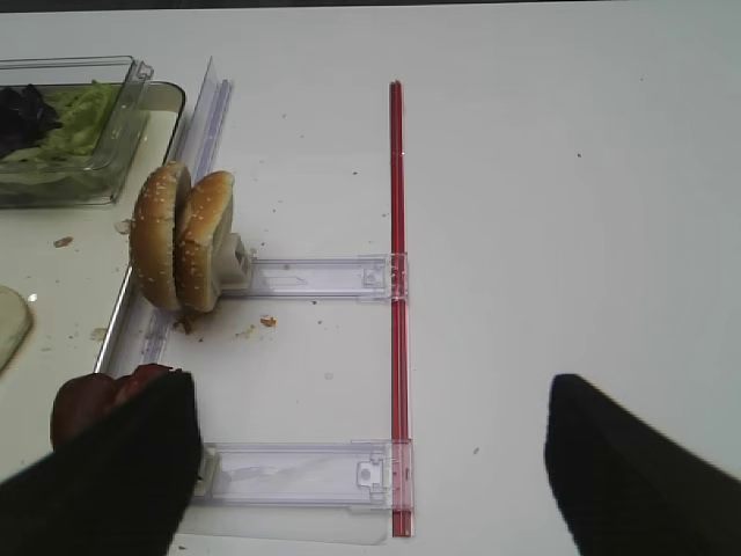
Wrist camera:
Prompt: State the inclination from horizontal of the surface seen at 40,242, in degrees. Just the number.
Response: 1

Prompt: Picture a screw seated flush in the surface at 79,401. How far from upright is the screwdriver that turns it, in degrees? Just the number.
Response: 18

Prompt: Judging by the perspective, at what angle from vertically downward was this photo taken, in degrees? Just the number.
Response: 35

